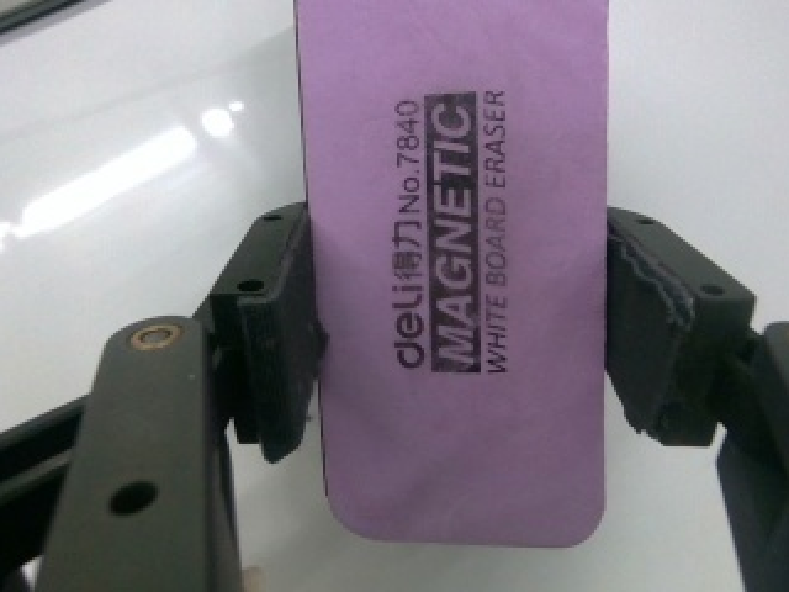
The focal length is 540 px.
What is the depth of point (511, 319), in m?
0.10
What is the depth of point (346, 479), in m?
0.11
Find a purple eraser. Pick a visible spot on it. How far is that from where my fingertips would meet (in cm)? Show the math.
Where the fingertips would meet: pixel (443, 273), depth ≈ 10.8 cm
Purple eraser: pixel (457, 85), depth ≈ 9.3 cm
Ahead = object depth - fingertip depth = 9.3 - 10.8 = -1.5 cm
Right of the fingertips ≈ 0.2 cm
Down from the fingertips ≈ -3.2 cm
Straight-line distance = sqrt(ahead^2 + right^2 + down^2) = sqrt((-1.5)^2 + 0.2^2 + (-3.2)^2) = 3.5 cm
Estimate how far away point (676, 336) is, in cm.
7.7
